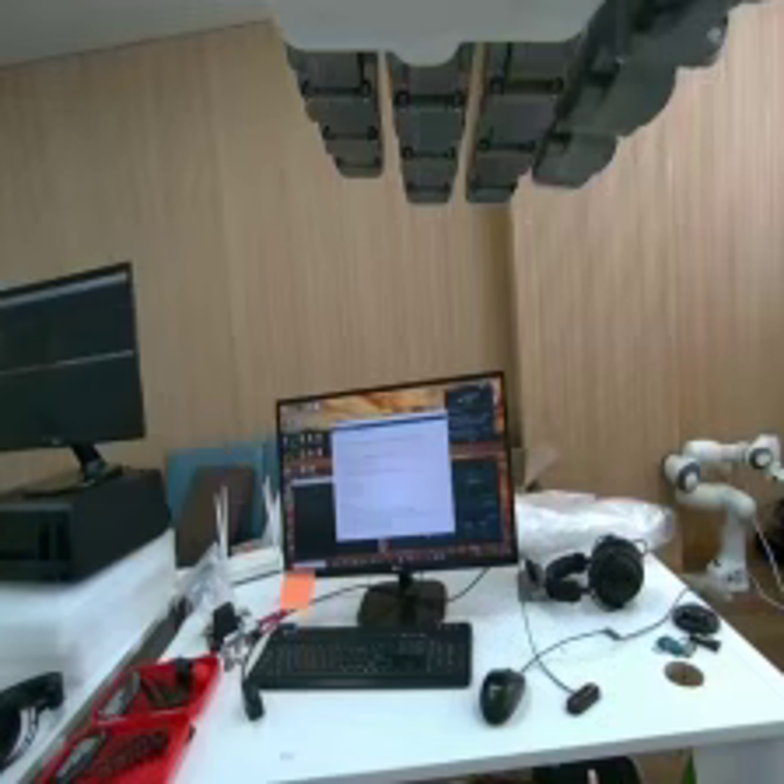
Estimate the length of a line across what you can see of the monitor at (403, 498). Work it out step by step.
True span: about 51.8 cm
Edge pixels: (284, 507), (511, 490)
Span in the image = sqrt((511 - 284)^2 + (507 - 490)^2) = 228 px
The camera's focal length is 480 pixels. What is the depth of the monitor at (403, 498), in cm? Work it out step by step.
Distance = focal length * true span / span in the image = 480 * 51.8 / 228 = 109.1 cm
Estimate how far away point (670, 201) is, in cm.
248.2
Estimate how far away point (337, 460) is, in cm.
110.6
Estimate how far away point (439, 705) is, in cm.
82.1
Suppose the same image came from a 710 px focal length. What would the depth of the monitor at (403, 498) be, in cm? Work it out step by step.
Distance = focal length * true span / span in the image = 710 * 51.8 / 228 = 161.3 cm
